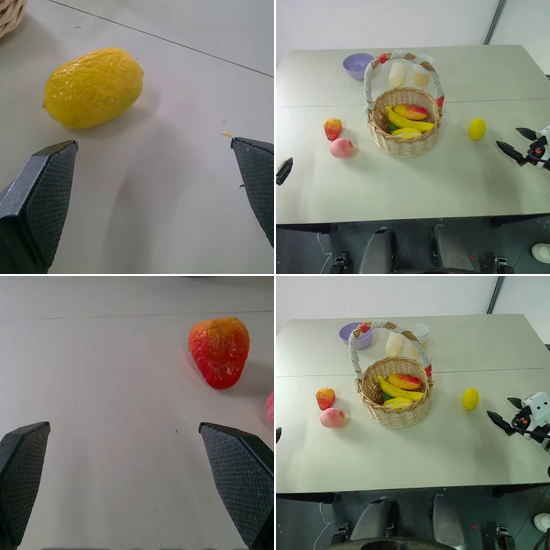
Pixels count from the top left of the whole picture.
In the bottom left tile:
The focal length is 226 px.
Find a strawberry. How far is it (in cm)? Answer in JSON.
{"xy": [219, 349], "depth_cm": 20.1}
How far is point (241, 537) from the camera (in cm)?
7.1
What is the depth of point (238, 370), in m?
0.20
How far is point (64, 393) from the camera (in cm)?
21.4
